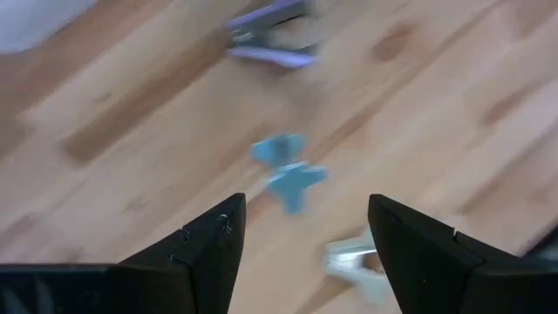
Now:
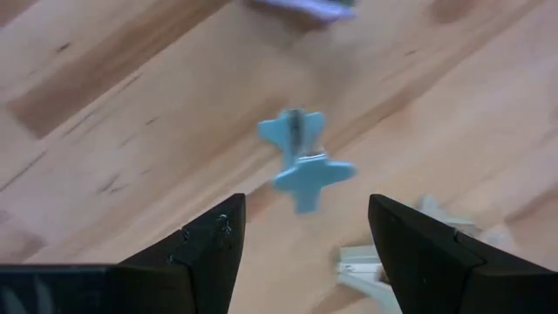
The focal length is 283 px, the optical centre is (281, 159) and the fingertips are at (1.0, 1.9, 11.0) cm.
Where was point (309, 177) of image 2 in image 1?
[295, 180]
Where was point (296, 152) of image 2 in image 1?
[283, 163]
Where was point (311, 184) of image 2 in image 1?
[297, 186]
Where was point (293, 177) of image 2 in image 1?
[282, 181]
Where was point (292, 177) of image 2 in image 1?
[281, 180]
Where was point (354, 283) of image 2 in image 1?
[341, 274]
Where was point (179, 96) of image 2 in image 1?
[189, 128]
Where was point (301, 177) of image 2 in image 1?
[288, 180]
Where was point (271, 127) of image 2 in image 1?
[262, 147]
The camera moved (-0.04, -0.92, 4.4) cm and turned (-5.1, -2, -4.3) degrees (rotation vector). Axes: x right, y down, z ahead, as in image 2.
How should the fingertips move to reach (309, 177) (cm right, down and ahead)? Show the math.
Match in image 1: (295, 180)
Lens distortion: small
Corrected for the turn = (295, 180) rotated by (5.1, 2, 4.3) degrees = (304, 156)
Parallax in y = 156 − 177 = -21 px
Pixels from centre = 156 − 159 = -3 px
Depth = (focal length × move down − pixels from centre × move ahead) / parallax = (283 × (-0.92) − (-3) × 4.4) / (-21) = (-260.36 − (-13.2)) / (-21) = -247.16 / (-21) = 11.8 cm
Right of the camera = (x − centre x) × depth / focal length = (309 − 281) × 11.8 / 283 = 1.2 cm
Down from the camera = (y − centre y) × depth / focal length = (177 − 159) × 11.8 / 283 = 0.8 cm
From the fingertips = (right, down, depth) − fingertips = (1.2, 0.8, 11.8) − (1.0, 1.9, 11.0) = (0.2, -1.1, 0.8) cm
Between the fingers? maybe
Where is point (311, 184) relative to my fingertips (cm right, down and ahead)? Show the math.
Match in image 1: (297, 186)
Lens distortion: small
Corrected for the turn = (297, 186) rotated by (5.1, 2, 4.3) degrees = (306, 162)
Parallax in y = 162 − 184 = -22 px
Pixels from centre = 162 − 159 = 3 px
Depth = (focal length × move down − pixels from centre × move ahead) / parallax = (283 × (-0.92) − 3 × 4.4) / (-22) = (-260.36 − 13.2) / (-22) = -273.56 / (-22) = 12.4 cm
Right of the camera = (x − centre x) × depth / focal length = (311 − 281) × 12.4 / 283 = 1.3 cm
Down from the camera = (y − centre y) × depth / focal length = (184 − 159) × 12.4 / 283 = 1.1 cm
From the fingertips = (right, down, depth) − fingertips = (1.3, 1.1, 12.4) − (1.0, 1.9, 11.0) = (0.3, -0.8, 1.4) cm
Between the fingers? no
